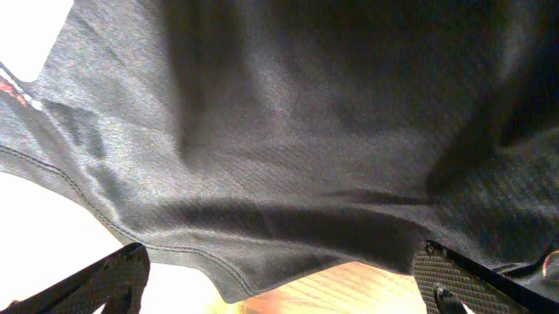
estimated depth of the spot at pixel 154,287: 19.4 centimeters
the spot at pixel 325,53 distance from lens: 7.9 centimeters
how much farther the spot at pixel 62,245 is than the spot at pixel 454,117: 8.4 centimeters
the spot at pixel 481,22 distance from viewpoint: 6.9 centimeters
